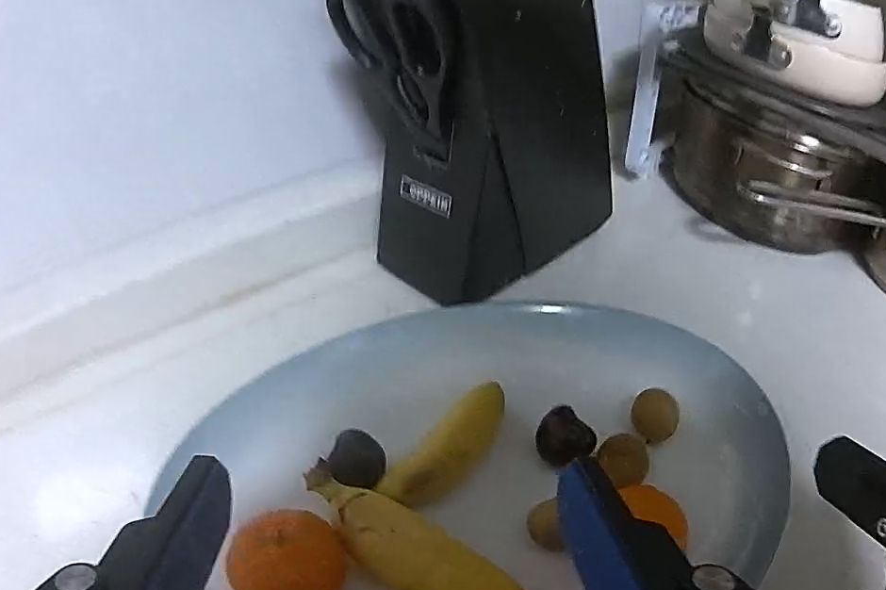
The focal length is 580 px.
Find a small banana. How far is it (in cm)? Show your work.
Position in the image: (460, 439)
Endpoints: (430, 431), (471, 471)
Size in the image = sqrt((471 - 430)^2 + (471 - 431)^2) = 57 px
True size: about 2.6 cm
Distance = focal length * true size / size in the image = 580 * 2.6 / 57 = 26.5 cm
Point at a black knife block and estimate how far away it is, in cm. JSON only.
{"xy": [518, 188], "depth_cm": 32.7}
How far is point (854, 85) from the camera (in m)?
0.31
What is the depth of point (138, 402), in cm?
31.3
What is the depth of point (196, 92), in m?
0.31
